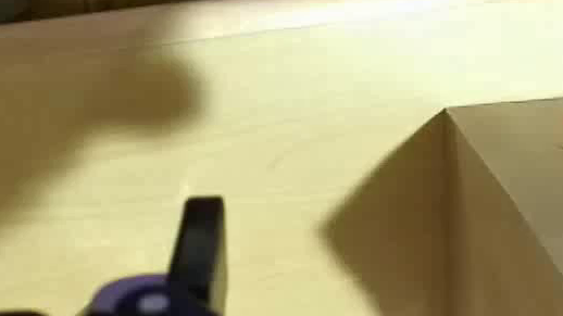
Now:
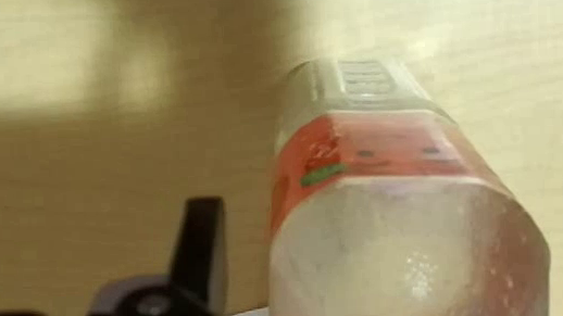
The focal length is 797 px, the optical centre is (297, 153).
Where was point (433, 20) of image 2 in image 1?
hidden
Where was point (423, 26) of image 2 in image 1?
hidden
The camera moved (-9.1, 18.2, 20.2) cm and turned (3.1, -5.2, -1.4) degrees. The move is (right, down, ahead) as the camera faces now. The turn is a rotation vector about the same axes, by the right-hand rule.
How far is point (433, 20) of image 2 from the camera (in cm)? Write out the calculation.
In image 1: hidden, so can't triangulate
Depth ≈ 43.4 cm
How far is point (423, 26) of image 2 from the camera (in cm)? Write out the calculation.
In image 1: hidden, so can't triangulate
Depth ≈ 43.5 cm
